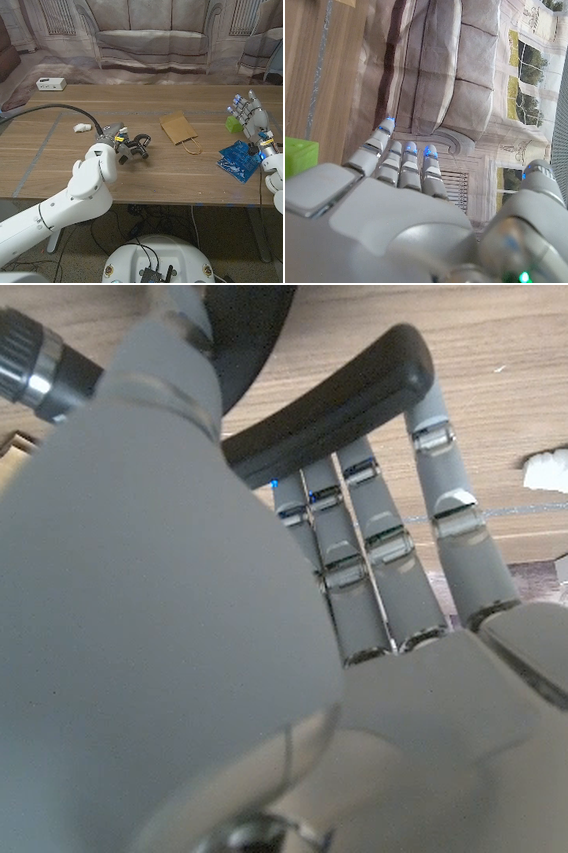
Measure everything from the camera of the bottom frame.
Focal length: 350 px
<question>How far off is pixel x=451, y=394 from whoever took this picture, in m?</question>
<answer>About 0.219m.</answer>
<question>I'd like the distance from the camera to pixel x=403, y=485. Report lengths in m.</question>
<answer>It's 0.335m away.</answer>
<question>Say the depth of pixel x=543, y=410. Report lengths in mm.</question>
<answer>The camera is 229mm from pixel x=543, y=410.</answer>
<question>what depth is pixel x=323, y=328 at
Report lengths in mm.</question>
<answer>Around 183mm.</answer>
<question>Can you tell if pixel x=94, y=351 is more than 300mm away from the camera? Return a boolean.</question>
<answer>False</answer>
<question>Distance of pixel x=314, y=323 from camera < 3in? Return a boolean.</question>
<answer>False</answer>
